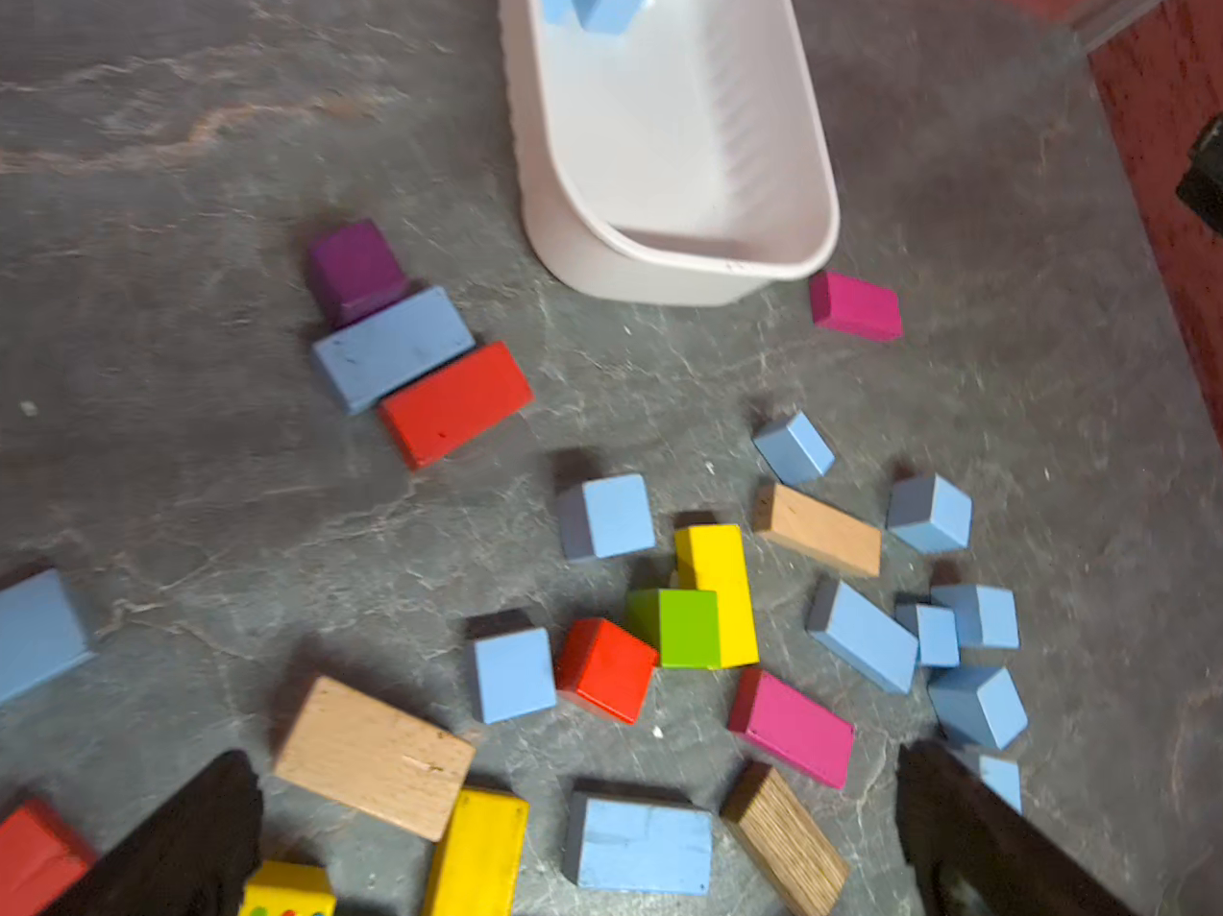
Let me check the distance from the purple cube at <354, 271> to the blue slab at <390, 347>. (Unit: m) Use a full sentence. A straight line from the purple cube at <354, 271> to the blue slab at <390, 347> would be 0.032 m long.
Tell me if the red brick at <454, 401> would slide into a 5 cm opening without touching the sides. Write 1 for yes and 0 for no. 1
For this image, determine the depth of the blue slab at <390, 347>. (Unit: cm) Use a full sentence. The blue slab at <390, 347> is at a depth of 26.8 cm.
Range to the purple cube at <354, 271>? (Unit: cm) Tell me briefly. The purple cube at <354, 271> sits 25.5 cm from the camera.
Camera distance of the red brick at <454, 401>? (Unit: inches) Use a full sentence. From where the picture was taken, the red brick at <454, 401> is about 10.8 in away.
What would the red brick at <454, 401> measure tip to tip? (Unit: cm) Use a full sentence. The overall length of the red brick at <454, 401> works out to 6.3 cm.
